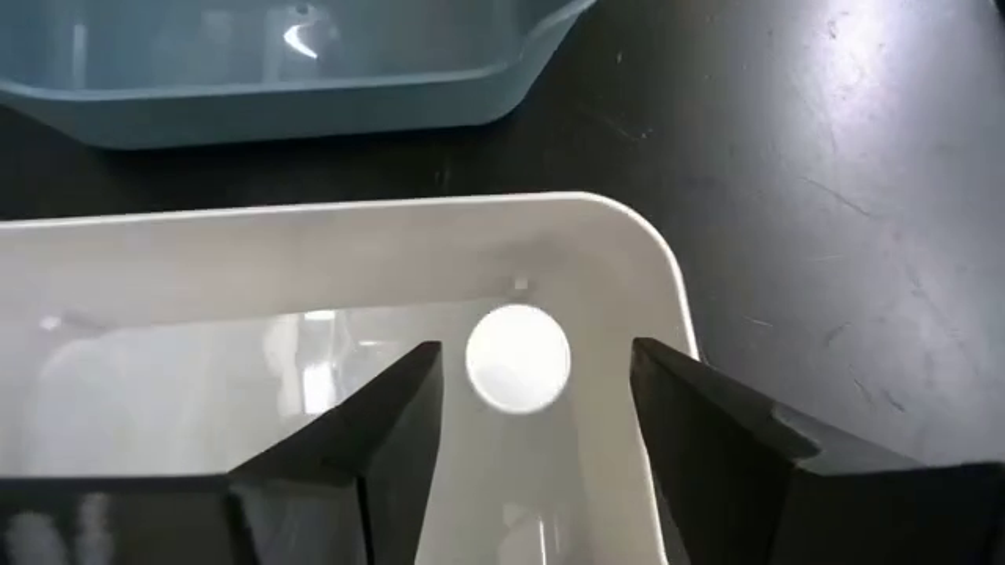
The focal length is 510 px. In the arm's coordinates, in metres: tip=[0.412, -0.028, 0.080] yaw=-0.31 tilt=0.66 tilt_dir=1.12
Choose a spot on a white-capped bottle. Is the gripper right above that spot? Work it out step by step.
White-capped bottle: at (518, 360)
Going straight down, the gripper lands at: (535, 372)
Error right in the image: about -0.004 m
Error up in the image: about 0.003 m
Image right, in the arm's axes = (cos(yaw), sin(yaw)) = (cos(-0.31), sin(-0.31)) = (0.952, -0.305)
Image up, in the arm's axes = (-sin(yaw), cos(yaw)) = (0.305, 0.952)
Move = error right * image right + error up * image up = -0.004 * (0.952, -0.305) + 0.003 * (0.305, 0.952) = (-0.003, 0.004) m
Goal = tip + move = (0.412, -0.028) + (-0.003, 0.004) = (0.409, -0.024) m
Length of the move = sqrt((-0.003)^2 + 0.004^2) = 0.005 m
Lined up (within 0.02 m)? 0.005 < 0.02, so yes
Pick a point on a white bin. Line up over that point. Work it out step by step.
White bin: at (619, 236)
Going straight down, the gripper lands at: (535, 372)
Error right in the image: about 0.020 m
Error up in the image: about 0.033 m
Image right, in the arm's axes = (cos(yaw), sin(yaw)) = (cos(-0.31), sin(-0.31)) = (0.952, -0.305)
Image up, in the arm's axes = (-sin(yaw), cos(yaw)) = (0.305, 0.952)
Move = error right * image right + error up * image up = 0.020 * (0.952, -0.305) + 0.033 * (0.305, 0.952) = (0.029, 0.025) m
Goal = tip + move = (0.412, -0.028) + (0.029, 0.025) = (0.441, -0.003) m
Length of the move = sqrt(0.029^2 + 0.025^2) = 0.038 m
Lined up before moving (within 0.02 m)? 0.038 >= 0.02, so no
